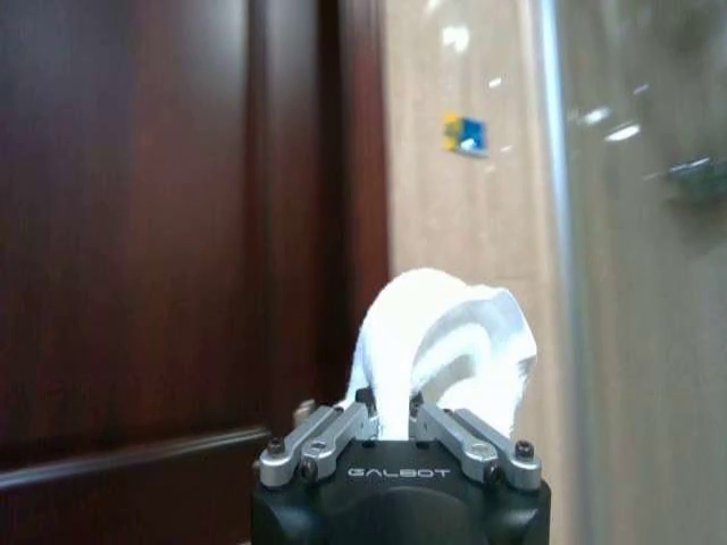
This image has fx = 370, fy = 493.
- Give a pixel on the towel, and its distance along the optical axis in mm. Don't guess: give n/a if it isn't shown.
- (445, 349), 215 millimetres
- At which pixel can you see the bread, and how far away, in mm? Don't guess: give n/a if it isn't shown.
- n/a
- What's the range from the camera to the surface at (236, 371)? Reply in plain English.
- Looking through the camera, the surface at (236, 371) is about 655 millimetres away.
